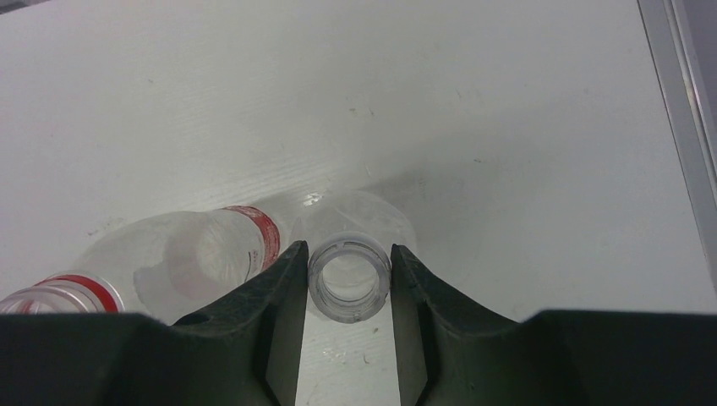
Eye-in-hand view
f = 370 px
Let me check the distance from pixel (227, 88) to pixel (496, 201). (in cm) Tell me briefly. Best guess: 26.2 cm.
depth from camera for pixel (534, 135)
(in cm) Tell me briefly. Its depth is about 33.1 cm.
What's the depth to pixel (356, 133), in cm? Tell me briefly. Looks like 32.8 cm.
